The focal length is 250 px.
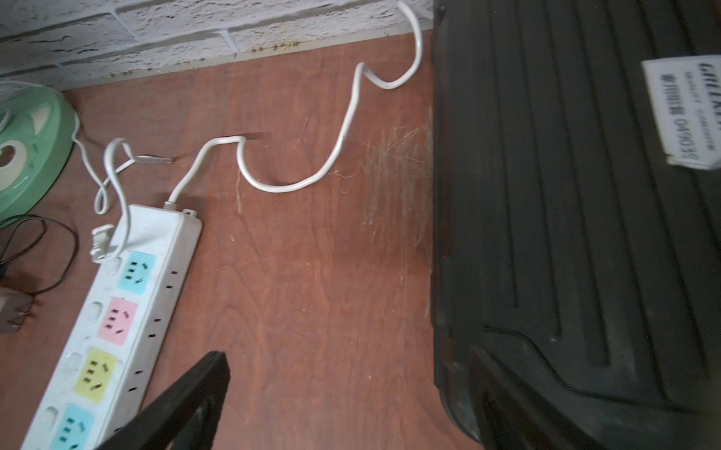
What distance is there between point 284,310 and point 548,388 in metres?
0.19

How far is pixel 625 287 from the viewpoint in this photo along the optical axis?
0.12 metres

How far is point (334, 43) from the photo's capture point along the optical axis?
0.32m

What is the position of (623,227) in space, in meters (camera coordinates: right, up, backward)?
(0.139, -0.002, -0.129)

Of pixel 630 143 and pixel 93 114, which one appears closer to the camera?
pixel 630 143

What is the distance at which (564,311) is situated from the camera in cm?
12.4

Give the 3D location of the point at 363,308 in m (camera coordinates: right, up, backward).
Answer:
(0.011, -0.068, -0.215)

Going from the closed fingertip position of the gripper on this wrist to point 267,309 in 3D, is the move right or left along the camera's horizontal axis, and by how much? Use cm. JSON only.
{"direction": "left", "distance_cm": 7.8}

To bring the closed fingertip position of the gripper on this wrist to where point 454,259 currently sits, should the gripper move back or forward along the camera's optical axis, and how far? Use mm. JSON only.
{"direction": "forward", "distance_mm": 46}

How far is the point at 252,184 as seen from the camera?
0.870ft

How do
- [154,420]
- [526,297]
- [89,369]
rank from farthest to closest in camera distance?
1. [89,369]
2. [526,297]
3. [154,420]

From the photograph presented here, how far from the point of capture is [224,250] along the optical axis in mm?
261

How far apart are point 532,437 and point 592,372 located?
3.24 inches

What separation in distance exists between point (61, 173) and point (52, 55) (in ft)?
0.60

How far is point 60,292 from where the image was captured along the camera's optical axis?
0.970 ft

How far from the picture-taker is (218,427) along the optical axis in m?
0.21

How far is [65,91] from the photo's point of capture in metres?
0.42

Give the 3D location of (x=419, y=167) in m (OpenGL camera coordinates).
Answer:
(0.065, 0.048, -0.238)

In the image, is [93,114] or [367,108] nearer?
[367,108]

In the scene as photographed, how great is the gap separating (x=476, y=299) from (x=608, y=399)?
0.204ft

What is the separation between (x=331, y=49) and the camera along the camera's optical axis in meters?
0.31

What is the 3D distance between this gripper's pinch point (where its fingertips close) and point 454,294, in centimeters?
7.1

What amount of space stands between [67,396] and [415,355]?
307 mm

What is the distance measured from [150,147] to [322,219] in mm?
264

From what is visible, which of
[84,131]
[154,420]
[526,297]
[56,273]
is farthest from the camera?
[84,131]

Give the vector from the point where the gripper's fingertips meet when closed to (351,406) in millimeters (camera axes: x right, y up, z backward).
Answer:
(0, -84, -102)
